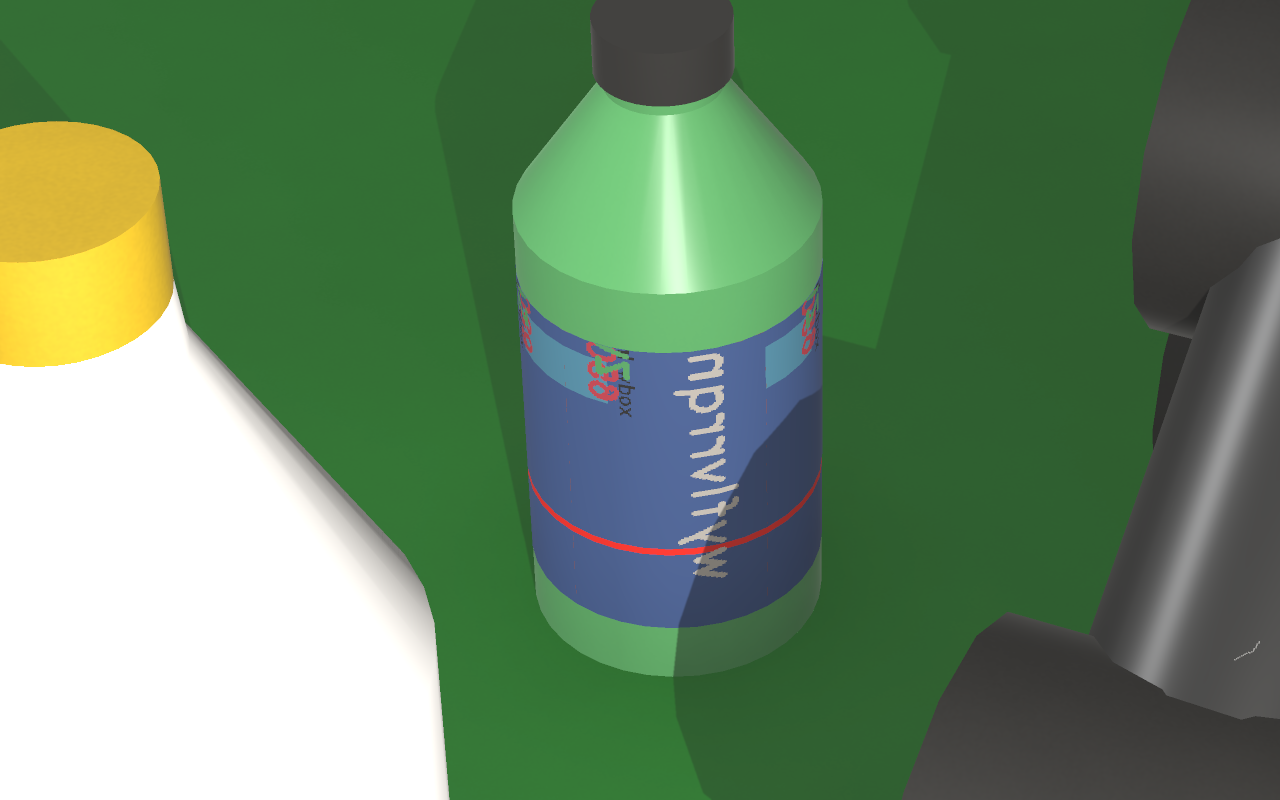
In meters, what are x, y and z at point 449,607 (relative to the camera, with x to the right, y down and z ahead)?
(-0.044, 0.048, 0.853)

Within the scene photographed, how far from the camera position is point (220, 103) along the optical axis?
40.21 inches

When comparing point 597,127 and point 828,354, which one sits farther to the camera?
point 828,354

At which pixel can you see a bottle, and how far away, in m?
(671, 355), 0.775 m

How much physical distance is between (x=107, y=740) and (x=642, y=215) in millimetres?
322

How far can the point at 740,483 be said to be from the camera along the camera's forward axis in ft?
2.629

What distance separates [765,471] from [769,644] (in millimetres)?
52

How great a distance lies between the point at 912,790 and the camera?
1.688 ft

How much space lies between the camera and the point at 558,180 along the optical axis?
0.776 m

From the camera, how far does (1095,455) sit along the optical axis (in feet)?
2.921

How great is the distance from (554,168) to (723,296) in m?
0.046

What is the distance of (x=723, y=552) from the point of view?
0.811 meters

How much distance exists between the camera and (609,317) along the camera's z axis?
2.532ft

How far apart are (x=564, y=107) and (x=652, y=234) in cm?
25.7

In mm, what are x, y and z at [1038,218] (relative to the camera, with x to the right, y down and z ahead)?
(106, -48, 968)

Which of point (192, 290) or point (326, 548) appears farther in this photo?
point (192, 290)

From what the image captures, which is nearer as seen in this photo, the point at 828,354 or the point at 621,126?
the point at 621,126

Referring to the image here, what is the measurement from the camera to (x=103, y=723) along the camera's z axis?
0.459 metres
